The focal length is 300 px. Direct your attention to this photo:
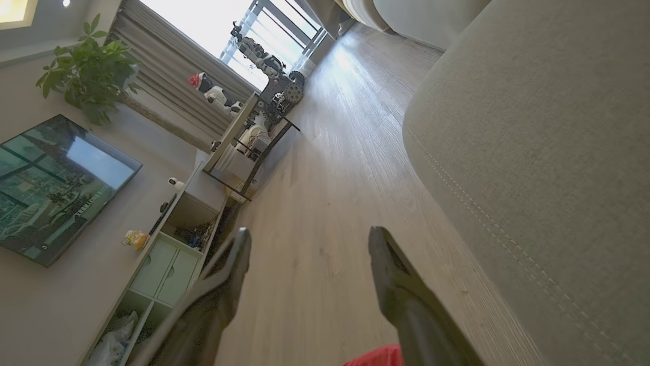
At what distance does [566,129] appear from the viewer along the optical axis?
206 millimetres

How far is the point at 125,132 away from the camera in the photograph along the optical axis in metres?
2.751

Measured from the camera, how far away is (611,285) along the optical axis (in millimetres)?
153

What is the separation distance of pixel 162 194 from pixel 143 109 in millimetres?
938

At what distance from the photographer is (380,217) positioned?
0.929 meters

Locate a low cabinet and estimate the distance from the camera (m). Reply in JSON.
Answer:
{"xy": [163, 272], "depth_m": 1.692}

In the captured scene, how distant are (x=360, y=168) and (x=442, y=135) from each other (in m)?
0.892

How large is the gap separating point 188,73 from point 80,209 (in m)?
2.246

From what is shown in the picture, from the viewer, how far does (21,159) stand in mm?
1826

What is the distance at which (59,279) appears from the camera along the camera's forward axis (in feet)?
5.155

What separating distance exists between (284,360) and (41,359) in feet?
4.316

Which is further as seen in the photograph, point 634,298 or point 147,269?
point 147,269

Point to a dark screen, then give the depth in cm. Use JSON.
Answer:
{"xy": [30, 189], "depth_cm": 174.0}

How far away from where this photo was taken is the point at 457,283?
60.8 centimetres

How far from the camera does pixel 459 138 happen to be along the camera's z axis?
0.981 ft

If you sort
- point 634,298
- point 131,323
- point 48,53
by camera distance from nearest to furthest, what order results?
point 634,298
point 131,323
point 48,53

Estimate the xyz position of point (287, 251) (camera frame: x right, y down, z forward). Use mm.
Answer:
(-169, 310, 1340)

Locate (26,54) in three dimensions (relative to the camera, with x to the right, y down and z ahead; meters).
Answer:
(-2.787, -1.208, 2.571)

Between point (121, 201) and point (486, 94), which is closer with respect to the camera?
point (486, 94)
